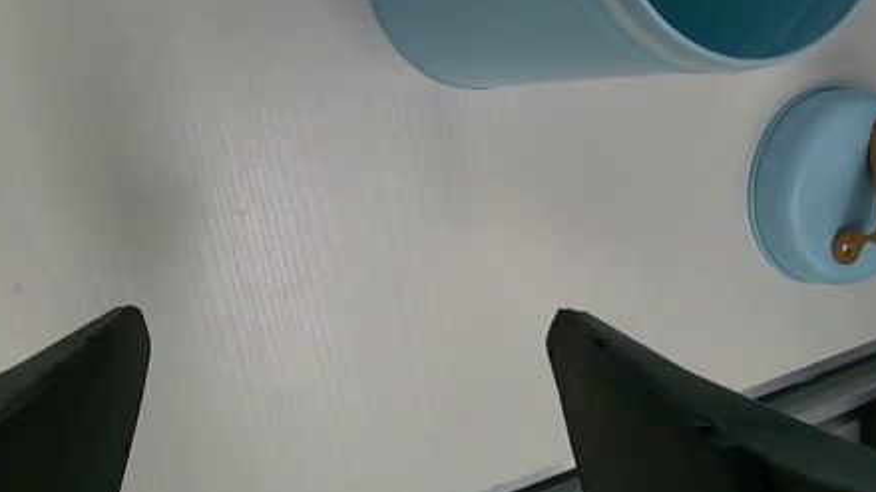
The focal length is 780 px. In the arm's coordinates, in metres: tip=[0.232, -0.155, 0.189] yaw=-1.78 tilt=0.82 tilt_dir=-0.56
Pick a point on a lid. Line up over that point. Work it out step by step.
Lid: at (841, 160)
Where the gripper would land: (203, 226)
Gap right in the picture ≈ 0.328 m
Gap up in the picture ≈ 0.030 m
Picture right, in the arm's axes = (cos(yaw), sin(yaw)) = (cos(-1.78), sin(-1.78)) = (-0.208, -0.978)
Picture up, in the arm's axes = (-sin(yaw), cos(yaw)) = (0.978, -0.208)
Move = gap right × picture right + gap up × picture up = 0.328 × (-0.208, -0.978) + 0.030 × (0.978, -0.208) = (-0.039, -0.327) m
New position = tip + move = (0.232, -0.155) + (-0.039, -0.327) = (0.193, -0.482) m
Distance to move = √((-0.039)² + (-0.327)²) = 0.329 m
Lined up already (within 0.02 m)? 0.329 ≥ 0.02, so no
